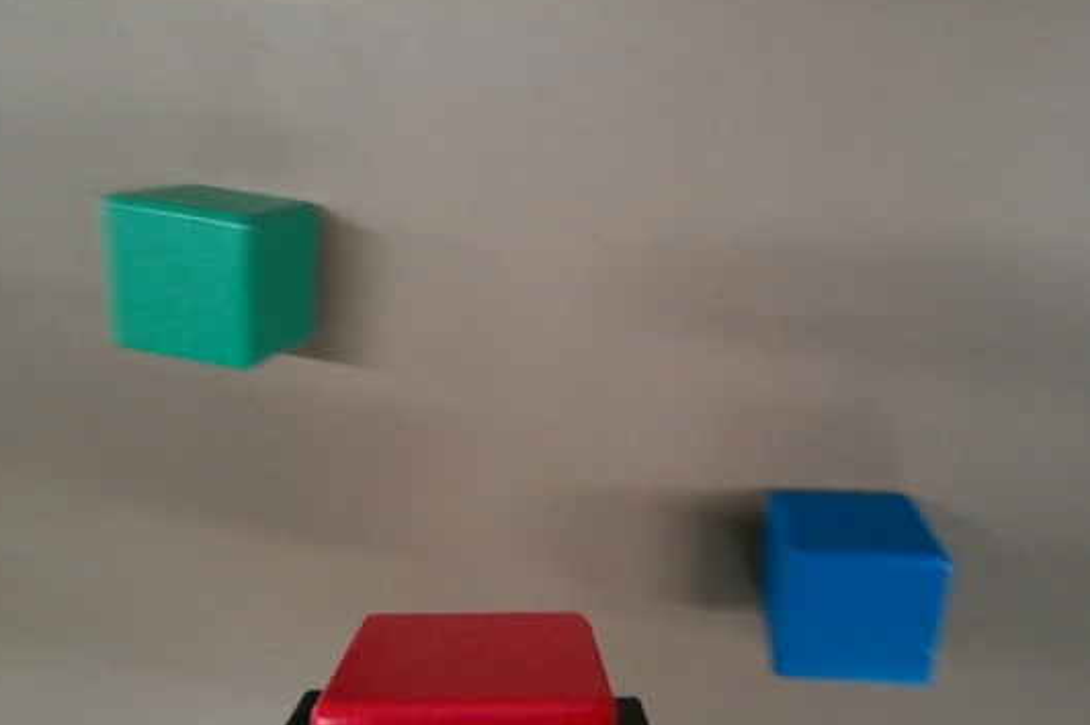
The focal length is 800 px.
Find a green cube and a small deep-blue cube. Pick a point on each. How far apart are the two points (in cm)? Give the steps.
Green cube: at (210, 267), depth ≈ 23.4 cm
Small deep-blue cube: at (857, 568), depth ≈ 24.3 cm
Offset in the image plane ≈ 21.5 cm
Depth offset = 24.3 − 23.4 = 0.9 cm
Total distance = √(offset in the image plane² + depth offset²) = √(21.5² + 0.9²) = 21.5 cm
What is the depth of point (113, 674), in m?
0.369
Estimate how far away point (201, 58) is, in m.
0.263
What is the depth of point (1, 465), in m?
0.336
